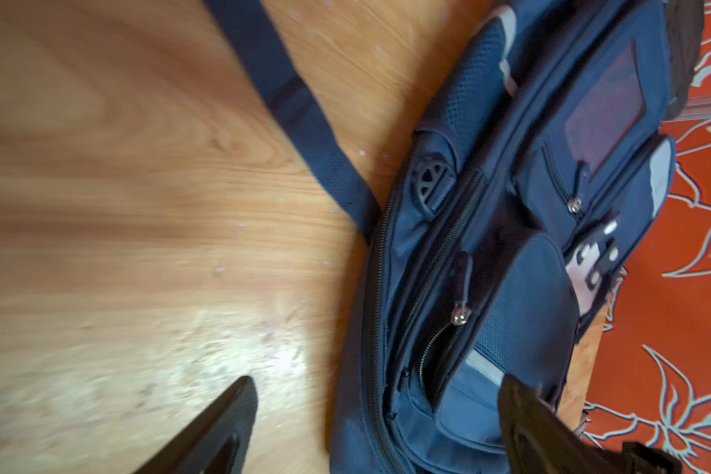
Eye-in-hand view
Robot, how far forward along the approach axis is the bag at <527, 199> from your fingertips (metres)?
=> approx. 0.135 m
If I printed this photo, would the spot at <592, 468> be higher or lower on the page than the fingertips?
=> lower
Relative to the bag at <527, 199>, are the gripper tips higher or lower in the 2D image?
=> lower
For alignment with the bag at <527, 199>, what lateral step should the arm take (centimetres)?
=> right by 11.9 cm
